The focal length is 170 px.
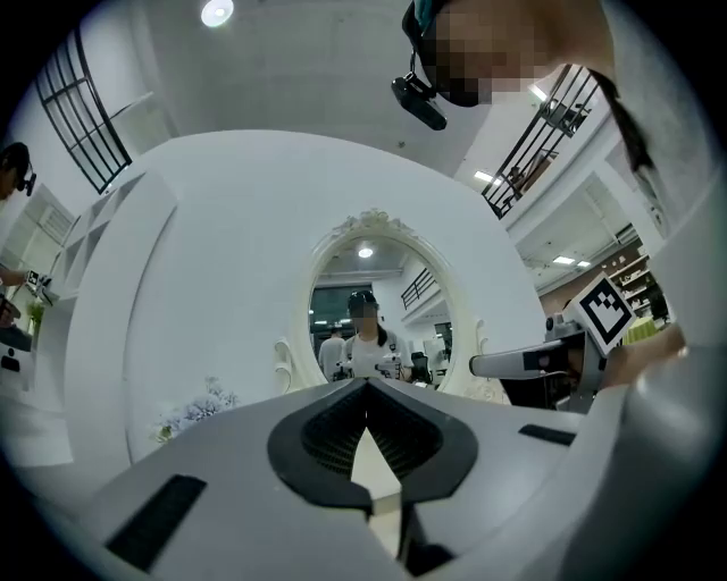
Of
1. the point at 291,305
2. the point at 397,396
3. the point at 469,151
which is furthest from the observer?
the point at 469,151

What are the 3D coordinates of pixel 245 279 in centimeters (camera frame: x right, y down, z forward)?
(-37.1, -4.0, 47.3)

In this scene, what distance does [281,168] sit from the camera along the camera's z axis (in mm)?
721

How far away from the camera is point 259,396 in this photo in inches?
13.98

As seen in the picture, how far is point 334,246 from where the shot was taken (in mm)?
541

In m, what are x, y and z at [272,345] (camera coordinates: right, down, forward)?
(-0.244, 0.141, 0.410)

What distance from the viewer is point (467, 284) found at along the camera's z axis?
0.59m

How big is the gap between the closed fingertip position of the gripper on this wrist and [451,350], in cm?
47.8

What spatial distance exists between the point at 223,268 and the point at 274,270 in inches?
7.59

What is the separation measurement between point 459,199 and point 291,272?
1.00m

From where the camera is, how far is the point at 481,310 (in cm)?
55.7

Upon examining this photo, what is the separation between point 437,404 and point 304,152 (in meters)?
1.22

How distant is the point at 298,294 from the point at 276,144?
3.673ft

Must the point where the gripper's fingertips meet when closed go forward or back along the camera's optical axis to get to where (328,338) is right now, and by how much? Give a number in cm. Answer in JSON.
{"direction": "forward", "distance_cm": 35.8}

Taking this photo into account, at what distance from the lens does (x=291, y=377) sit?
1.228 ft

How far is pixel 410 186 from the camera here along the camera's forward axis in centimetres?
79.7

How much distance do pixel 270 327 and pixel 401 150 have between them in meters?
4.63

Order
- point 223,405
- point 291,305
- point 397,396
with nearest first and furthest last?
point 397,396, point 223,405, point 291,305

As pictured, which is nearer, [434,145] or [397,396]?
[397,396]

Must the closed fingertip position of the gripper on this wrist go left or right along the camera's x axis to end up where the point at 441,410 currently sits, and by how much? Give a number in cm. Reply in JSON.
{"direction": "right", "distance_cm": 2.6}

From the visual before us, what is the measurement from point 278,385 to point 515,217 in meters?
3.33

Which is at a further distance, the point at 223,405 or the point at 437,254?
the point at 437,254

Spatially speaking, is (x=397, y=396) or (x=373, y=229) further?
(x=373, y=229)

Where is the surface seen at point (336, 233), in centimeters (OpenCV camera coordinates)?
(-9.2, -19.5, 54.2)

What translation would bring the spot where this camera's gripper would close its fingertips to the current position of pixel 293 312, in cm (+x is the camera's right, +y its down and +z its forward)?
(-19.9, 0.1, 33.0)

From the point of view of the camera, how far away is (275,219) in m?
0.58

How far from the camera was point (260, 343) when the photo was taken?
0.41 meters
